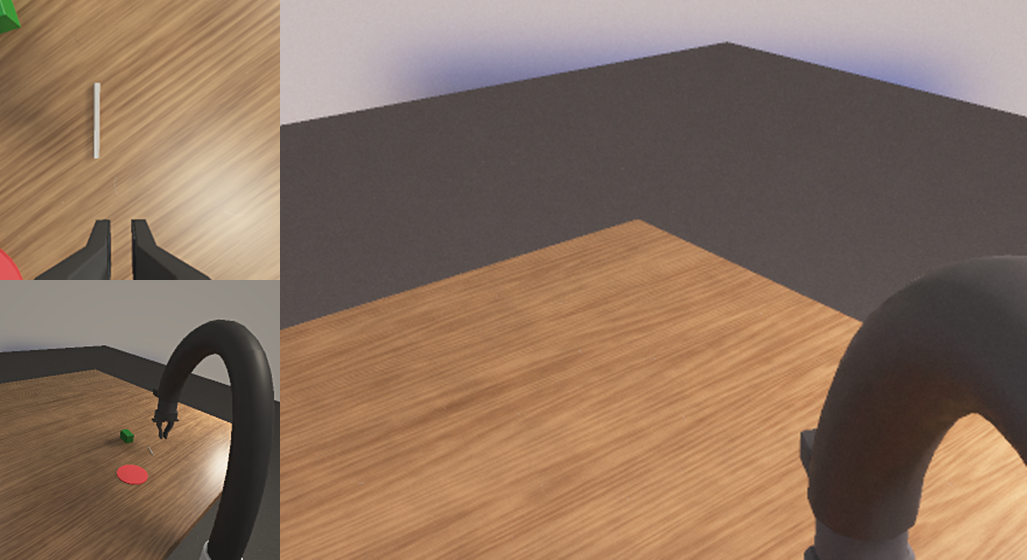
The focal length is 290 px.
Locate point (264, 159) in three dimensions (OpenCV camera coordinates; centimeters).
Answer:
(9.2, 1.4, 23.0)

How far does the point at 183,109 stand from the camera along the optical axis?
0.217m

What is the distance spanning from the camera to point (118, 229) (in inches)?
8.82

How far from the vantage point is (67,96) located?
205 mm

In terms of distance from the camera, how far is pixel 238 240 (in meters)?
0.237

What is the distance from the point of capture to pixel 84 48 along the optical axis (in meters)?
0.202

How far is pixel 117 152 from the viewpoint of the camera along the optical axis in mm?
215

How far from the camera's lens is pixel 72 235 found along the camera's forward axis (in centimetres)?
22.1

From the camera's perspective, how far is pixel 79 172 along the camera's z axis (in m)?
0.214

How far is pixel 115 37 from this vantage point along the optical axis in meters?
0.203
